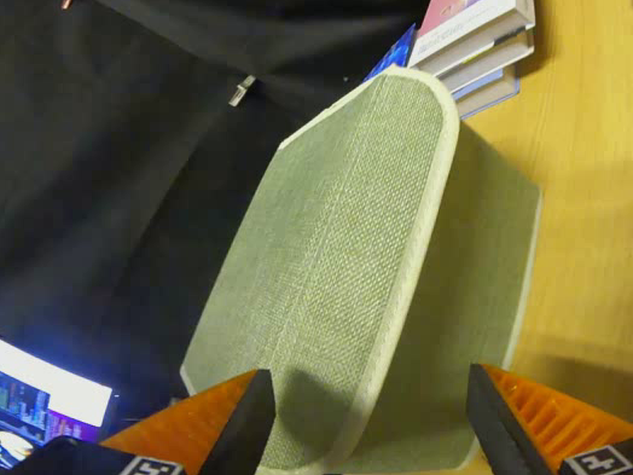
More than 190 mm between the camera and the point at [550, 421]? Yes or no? No
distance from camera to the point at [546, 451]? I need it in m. Roughly 0.076 m
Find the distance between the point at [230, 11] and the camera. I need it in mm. Roughly 890 mm
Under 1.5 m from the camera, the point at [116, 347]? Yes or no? Yes
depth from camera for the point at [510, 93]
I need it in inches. Roughly 14.9 in
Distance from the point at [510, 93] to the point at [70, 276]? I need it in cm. Roughly 106.9 cm
